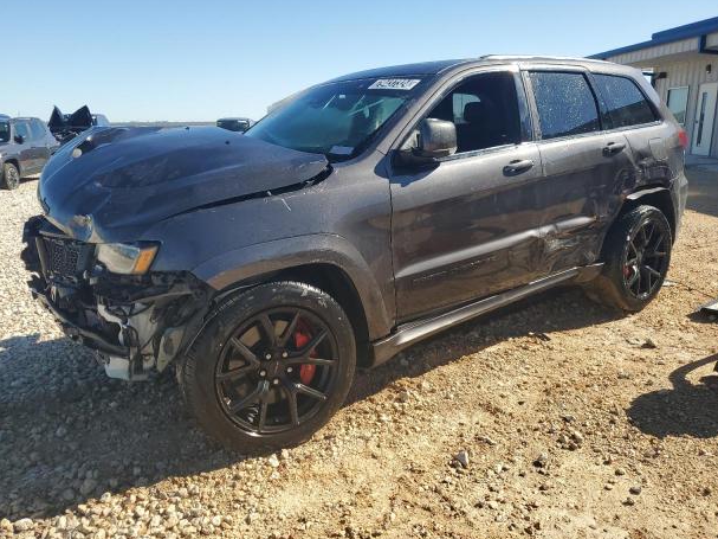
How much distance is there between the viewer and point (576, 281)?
422cm

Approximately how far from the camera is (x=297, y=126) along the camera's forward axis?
377 centimetres

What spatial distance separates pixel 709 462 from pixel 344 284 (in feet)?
6.42

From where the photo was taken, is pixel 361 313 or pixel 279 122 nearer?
pixel 361 313

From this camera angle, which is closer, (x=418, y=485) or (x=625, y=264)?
(x=418, y=485)

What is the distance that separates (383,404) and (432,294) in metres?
0.70

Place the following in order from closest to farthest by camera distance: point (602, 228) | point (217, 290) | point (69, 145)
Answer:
point (217, 290) < point (69, 145) < point (602, 228)

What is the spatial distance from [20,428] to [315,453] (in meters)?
1.64

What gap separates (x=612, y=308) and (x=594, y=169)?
128 centimetres

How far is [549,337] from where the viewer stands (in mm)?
4262

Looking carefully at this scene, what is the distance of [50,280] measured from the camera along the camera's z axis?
2997mm

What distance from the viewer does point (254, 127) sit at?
4.17 m

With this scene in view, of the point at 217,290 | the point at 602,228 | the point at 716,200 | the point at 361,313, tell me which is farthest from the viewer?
the point at 716,200

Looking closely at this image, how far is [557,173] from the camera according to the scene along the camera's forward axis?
3815 mm

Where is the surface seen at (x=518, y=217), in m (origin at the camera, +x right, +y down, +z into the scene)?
(1.00, -0.33, 3.62)

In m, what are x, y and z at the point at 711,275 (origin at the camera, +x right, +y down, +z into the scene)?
(3.44, 0.06, 5.66)

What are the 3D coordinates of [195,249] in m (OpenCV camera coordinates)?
(-0.71, -0.09, 2.50)

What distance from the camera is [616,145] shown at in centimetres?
421

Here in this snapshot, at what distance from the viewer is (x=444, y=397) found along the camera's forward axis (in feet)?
11.3

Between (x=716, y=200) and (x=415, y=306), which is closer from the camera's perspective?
(x=415, y=306)

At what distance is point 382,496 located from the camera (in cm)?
261

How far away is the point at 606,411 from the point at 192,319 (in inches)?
90.9

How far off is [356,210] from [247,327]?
79cm
